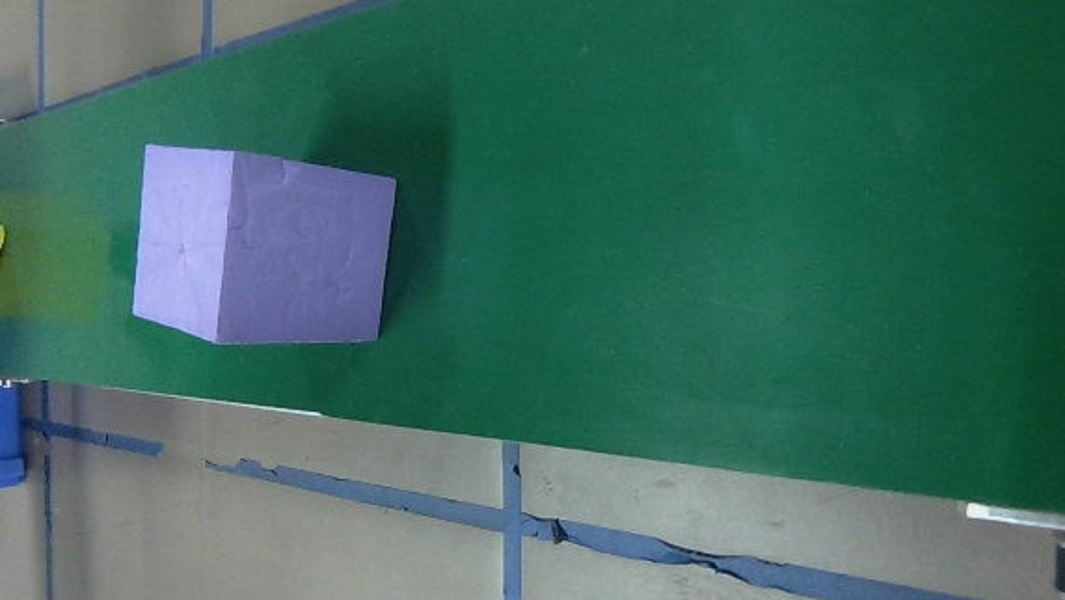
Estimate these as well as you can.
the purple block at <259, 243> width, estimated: 8 centimeters.
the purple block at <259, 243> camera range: 27 centimeters.
